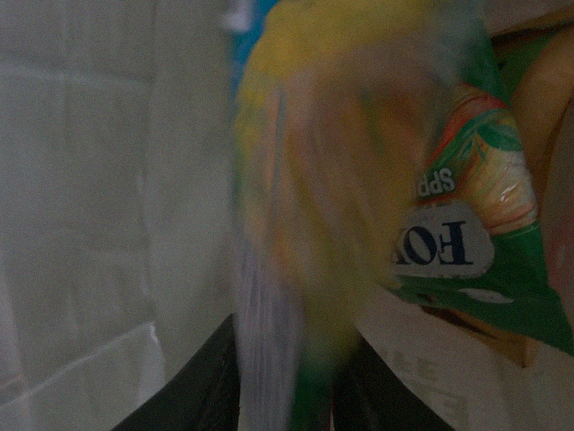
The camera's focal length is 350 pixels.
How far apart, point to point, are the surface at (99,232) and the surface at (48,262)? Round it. The surface at (99,232) and the surface at (48,262) sit about 5 cm from each other.
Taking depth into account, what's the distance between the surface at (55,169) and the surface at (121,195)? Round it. The Euclidean distance from the surface at (55,169) to the surface at (121,195) measures 6 cm.
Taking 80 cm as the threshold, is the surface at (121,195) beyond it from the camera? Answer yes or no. No.
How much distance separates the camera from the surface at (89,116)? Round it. The surface at (89,116) sits 35 cm from the camera.
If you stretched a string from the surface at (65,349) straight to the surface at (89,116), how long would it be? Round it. The surface at (65,349) and the surface at (89,116) sit about 23 cm from each other.
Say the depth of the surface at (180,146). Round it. The camera is separated from the surface at (180,146) by 41 cm.
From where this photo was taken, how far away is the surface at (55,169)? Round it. In camera coordinates, the surface at (55,169) has a depth of 33 cm.
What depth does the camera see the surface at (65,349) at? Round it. From the viewpoint of this photo, the surface at (65,349) is 34 cm away.
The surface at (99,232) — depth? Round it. The estimated depth of the surface at (99,232) from the camera is 36 cm.
